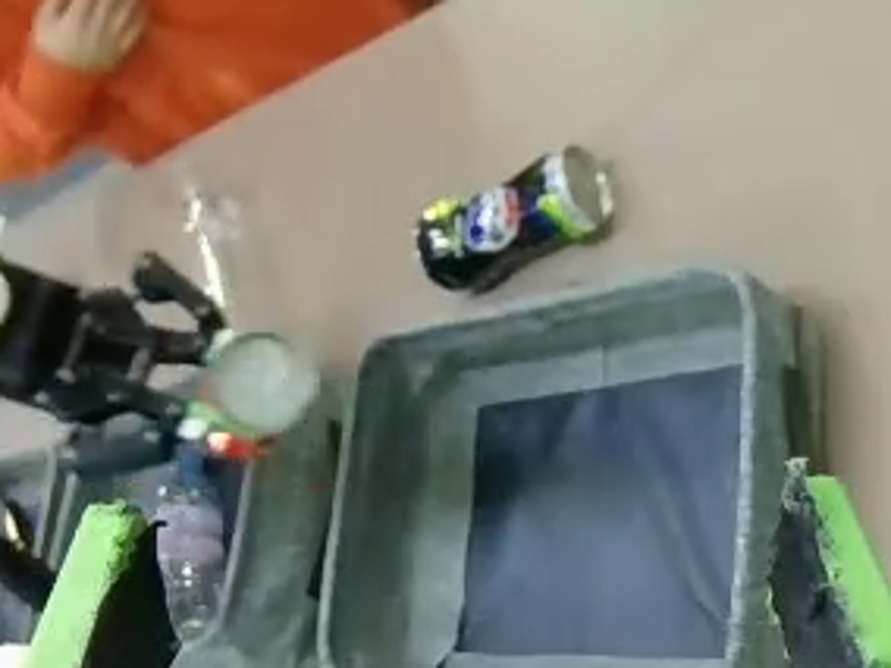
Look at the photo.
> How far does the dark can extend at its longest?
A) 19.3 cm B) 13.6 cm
B
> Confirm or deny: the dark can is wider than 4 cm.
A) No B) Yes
B
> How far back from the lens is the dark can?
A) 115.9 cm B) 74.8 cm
B
